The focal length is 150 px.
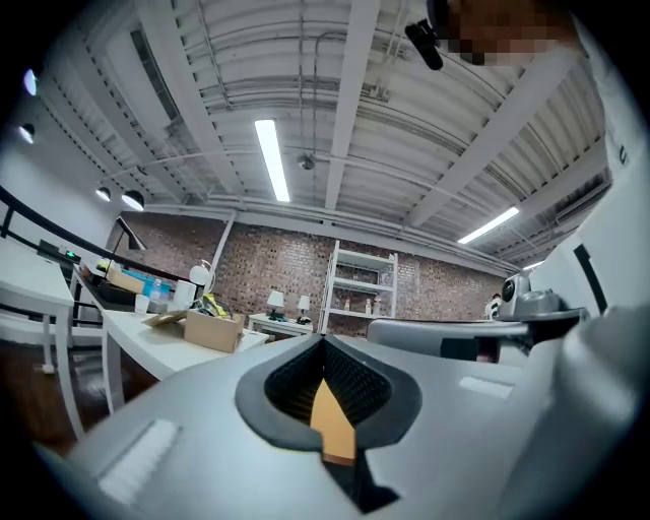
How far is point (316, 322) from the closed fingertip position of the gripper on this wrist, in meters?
2.595

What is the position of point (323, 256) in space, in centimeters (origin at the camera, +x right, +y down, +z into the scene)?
(-0.5, -3.4, 284.4)

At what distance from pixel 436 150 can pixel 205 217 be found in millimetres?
4386

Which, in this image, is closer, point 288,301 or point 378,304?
point 378,304

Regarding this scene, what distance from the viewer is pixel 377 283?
8.938 feet

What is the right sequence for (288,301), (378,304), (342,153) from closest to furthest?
(342,153), (378,304), (288,301)

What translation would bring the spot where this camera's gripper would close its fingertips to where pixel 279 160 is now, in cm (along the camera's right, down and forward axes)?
(-48.0, -110.2, 134.2)

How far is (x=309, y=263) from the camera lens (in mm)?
2785

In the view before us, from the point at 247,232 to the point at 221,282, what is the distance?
1.117 m

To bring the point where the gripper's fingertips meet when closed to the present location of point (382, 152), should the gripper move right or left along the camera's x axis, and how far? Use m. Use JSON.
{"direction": "right", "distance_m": 0.765}

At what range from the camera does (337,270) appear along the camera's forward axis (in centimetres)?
276.5

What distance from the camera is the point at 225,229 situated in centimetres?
272.1

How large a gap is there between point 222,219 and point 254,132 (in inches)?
77.82

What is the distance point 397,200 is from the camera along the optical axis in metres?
2.486

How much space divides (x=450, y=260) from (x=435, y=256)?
1.585 feet

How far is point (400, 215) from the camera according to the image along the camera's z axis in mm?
2865

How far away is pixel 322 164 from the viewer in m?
2.072

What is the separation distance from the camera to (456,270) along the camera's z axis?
9.589 feet

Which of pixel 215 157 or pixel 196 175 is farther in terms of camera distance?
pixel 196 175

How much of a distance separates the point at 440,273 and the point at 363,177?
2618mm

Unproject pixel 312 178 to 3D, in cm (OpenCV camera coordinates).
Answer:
(-19.0, -133.8, 237.9)

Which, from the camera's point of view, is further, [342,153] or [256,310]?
[256,310]

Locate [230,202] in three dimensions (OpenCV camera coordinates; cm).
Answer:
(-183.6, -109.4, 263.4)

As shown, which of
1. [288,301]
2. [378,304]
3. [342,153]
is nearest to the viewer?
[342,153]

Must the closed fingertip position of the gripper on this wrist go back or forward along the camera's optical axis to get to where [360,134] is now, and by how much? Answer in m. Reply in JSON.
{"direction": "forward", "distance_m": 1.432}

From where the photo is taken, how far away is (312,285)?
104.96 inches

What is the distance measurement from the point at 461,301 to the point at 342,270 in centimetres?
287.6
